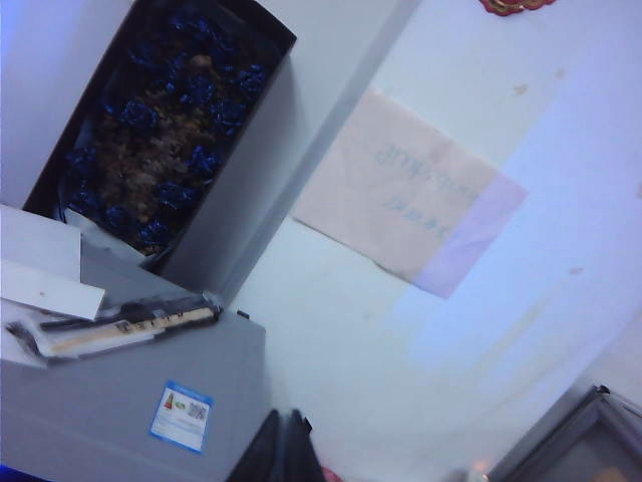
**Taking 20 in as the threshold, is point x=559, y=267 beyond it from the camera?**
Yes

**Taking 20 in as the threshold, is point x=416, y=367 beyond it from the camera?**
Yes

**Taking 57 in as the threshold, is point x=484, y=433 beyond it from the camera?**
No

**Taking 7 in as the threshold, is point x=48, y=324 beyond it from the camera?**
Yes

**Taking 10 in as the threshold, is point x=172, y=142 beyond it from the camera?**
Yes

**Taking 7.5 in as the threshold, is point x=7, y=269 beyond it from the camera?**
Yes

